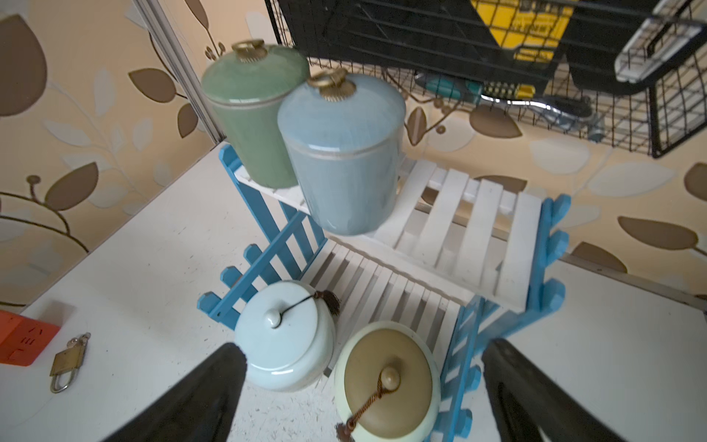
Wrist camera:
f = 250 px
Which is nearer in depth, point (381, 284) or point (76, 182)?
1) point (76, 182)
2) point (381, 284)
2
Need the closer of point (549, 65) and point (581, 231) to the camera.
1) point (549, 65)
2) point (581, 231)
1
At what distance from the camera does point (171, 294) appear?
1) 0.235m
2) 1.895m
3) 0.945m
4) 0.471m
4
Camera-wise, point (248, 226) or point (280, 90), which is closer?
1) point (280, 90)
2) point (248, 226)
1
